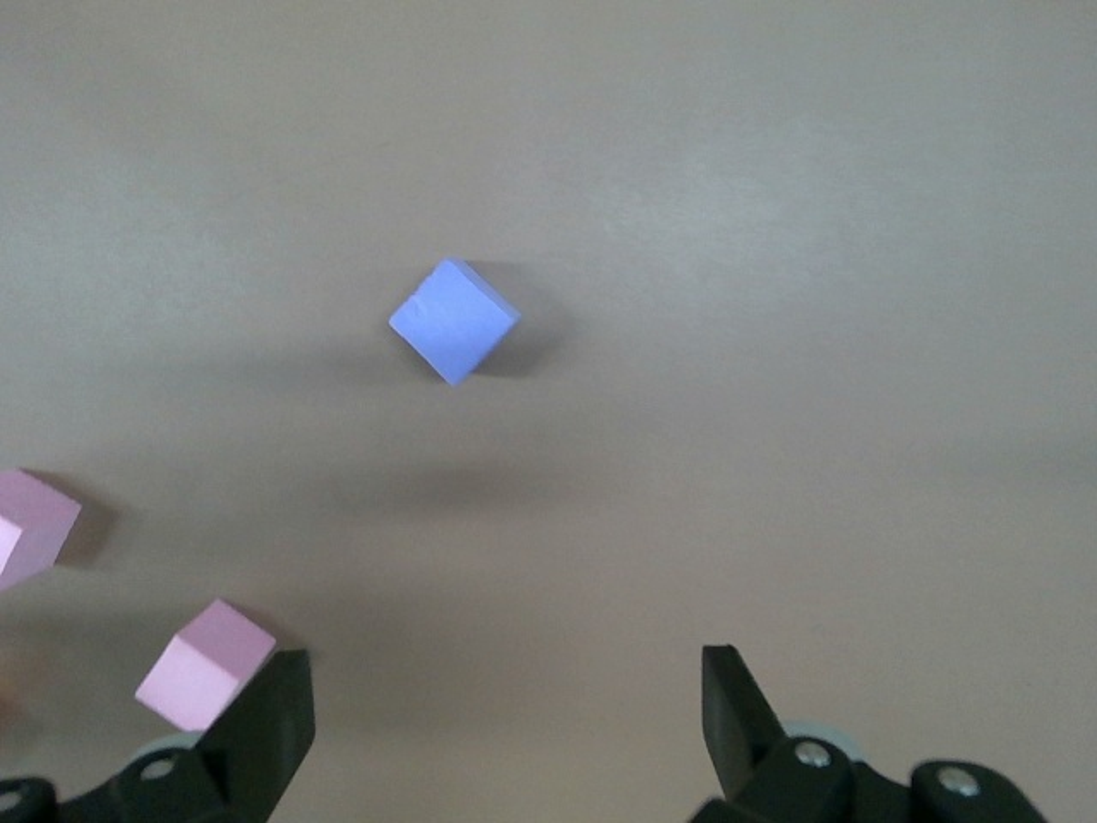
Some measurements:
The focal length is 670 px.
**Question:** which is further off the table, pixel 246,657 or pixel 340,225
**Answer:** Pixel 246,657

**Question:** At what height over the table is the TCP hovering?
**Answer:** Roughly 33.1cm

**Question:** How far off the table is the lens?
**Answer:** Roughly 47.8cm

